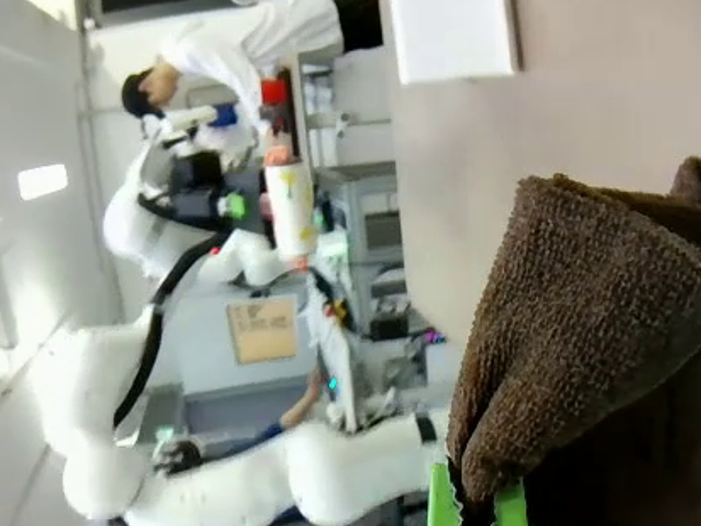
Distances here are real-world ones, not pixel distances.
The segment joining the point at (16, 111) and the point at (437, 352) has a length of 322 centimetres.
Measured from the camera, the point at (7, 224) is 340 centimetres away.
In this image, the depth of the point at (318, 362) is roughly 314 centimetres.
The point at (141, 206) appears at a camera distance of 84 centimetres.
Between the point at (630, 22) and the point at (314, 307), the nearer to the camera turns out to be the point at (630, 22).
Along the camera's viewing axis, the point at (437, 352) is 248 centimetres out.
